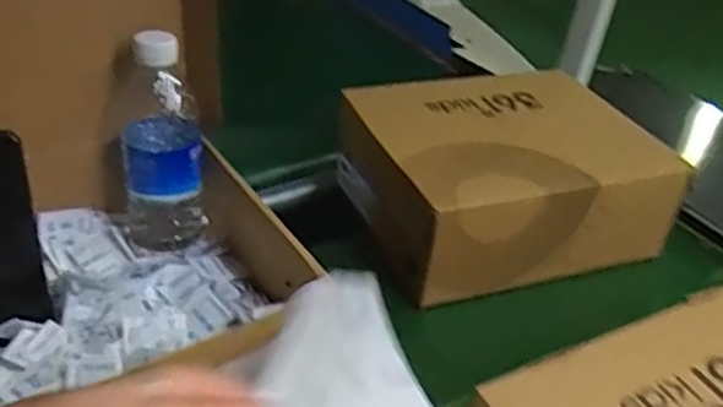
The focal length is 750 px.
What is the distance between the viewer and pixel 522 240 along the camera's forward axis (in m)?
0.69

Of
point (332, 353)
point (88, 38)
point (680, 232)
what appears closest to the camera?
point (332, 353)

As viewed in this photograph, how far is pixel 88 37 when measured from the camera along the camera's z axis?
1.827 feet

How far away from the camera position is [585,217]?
2.287 ft

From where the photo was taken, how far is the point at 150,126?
594mm

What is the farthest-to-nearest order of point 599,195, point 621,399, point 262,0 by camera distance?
1. point 262,0
2. point 599,195
3. point 621,399

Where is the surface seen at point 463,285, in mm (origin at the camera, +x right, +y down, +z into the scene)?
(96, 77, 701)

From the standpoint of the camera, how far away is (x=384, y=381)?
46.1cm

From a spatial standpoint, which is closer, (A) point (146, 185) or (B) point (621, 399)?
(B) point (621, 399)

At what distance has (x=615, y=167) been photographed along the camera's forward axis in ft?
2.32

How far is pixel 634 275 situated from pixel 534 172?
181 mm

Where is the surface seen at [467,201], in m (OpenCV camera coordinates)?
(0.092, -0.002, 0.647)

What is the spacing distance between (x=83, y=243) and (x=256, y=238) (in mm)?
143

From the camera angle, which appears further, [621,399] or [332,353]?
[621,399]

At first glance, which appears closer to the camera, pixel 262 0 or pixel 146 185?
pixel 146 185

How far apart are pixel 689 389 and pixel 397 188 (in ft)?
0.95

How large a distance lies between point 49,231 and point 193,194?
0.405 ft

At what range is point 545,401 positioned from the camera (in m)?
0.48

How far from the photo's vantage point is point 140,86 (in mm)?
576

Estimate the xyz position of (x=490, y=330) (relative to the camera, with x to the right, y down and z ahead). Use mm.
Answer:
(125, 122, 719)

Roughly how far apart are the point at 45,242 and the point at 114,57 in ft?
0.54

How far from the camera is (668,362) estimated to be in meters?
0.52

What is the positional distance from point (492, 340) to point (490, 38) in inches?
25.59
